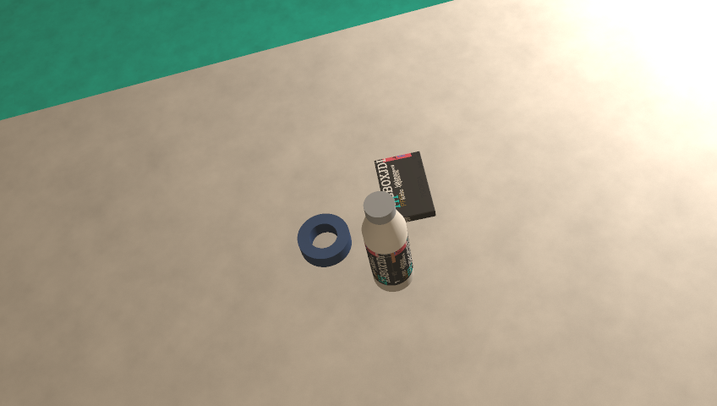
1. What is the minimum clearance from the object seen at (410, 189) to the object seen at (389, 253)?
3.9 cm
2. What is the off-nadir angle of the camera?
34 deg
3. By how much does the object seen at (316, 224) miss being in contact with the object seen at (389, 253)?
3.6 cm
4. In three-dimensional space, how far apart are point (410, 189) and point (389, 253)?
14.5 cm
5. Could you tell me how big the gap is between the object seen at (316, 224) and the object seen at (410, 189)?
4.4 cm
